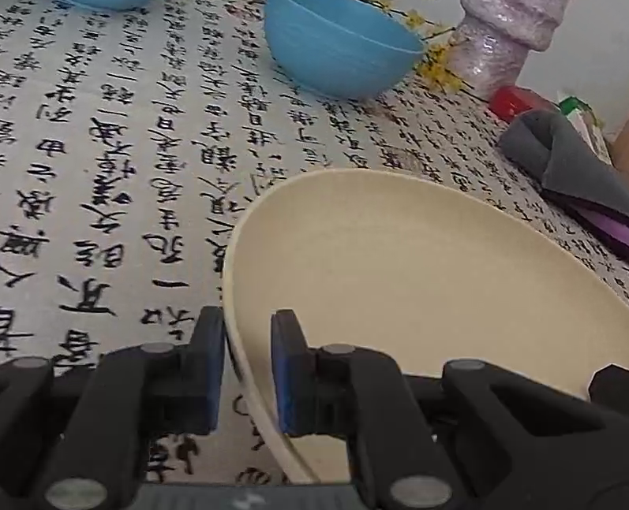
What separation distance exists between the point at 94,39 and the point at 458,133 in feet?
1.145

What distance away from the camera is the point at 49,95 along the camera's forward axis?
1.014 feet

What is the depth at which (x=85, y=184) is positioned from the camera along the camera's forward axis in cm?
26.6

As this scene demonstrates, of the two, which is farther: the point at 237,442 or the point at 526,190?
the point at 526,190

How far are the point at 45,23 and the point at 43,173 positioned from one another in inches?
7.50

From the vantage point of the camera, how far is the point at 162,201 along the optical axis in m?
0.282

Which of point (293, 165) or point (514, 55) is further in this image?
point (514, 55)

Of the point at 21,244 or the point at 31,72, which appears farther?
the point at 31,72

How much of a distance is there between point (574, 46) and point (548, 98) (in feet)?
0.384

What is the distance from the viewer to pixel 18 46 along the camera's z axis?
33.6 cm

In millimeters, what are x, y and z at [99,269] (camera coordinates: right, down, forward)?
(-87, 7, 230)

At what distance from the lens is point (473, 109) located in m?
0.654

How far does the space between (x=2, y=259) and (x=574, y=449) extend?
0.689 ft

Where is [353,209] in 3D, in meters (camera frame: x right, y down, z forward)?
(0.015, -0.017, 0.226)

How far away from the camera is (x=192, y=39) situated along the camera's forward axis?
1.525 feet

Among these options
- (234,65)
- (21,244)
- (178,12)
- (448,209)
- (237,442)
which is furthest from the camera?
(178,12)

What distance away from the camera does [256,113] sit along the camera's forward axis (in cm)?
40.2

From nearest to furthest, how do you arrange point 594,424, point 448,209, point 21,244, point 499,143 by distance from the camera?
1. point 594,424
2. point 21,244
3. point 448,209
4. point 499,143

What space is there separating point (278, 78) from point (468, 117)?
243 millimetres

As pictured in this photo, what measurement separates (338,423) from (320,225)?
119mm

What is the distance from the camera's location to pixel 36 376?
8.4cm

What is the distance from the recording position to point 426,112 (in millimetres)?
571

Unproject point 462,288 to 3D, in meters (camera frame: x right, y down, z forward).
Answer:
(0.061, 0.015, 0.238)
